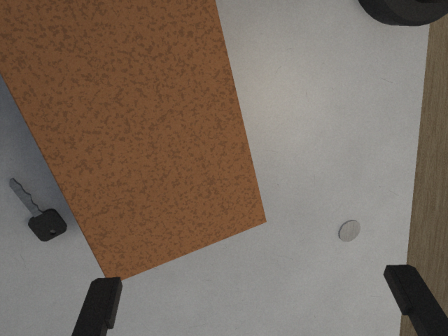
Q: From this vantage point, how far off is the surface at column 207, row 139? I need it in cm. Reply in plain English.
A: About 18.2 cm from the camera.
Q: Measure the straight-line distance from the surface at column 155, row 72 to the key near column 40, row 217. I need it in cm. Reply in plain English.
A: Looks like 13.0 cm.
Q: Next: depth of the surface at column 436, row 154 minus depth of the box near column 134, row 123. I need it in cm. Reply in plain English.
A: 119.7 cm farther.
Q: Say whether the surface at column 32, row 225 sits closer to the lens than the coin near column 349, row 230 does. Yes or no?
A: Yes.
Q: So how much further back is the surface at column 269, row 176 than the key near column 40, row 217, then? I need it in cm. Reply in plain English.
A: It's 4.4 cm farther away.
Q: ok so the surface at column 155, row 72 and the surface at column 406, row 95, which one is further away from the camera in this shot
Reply in plain English.
A: The more distant is the surface at column 406, row 95.
Q: In this picture, how far from the camera is the surface at column 188, row 236? I need it in cm. Reply in plain English.
A: Close to 20.0 cm.
Q: Roughly how far is the box near column 134, row 123 from the surface at column 32, row 225 in the actual scene? I need it in cm. Reply in plain English.
A: roughly 11.5 cm
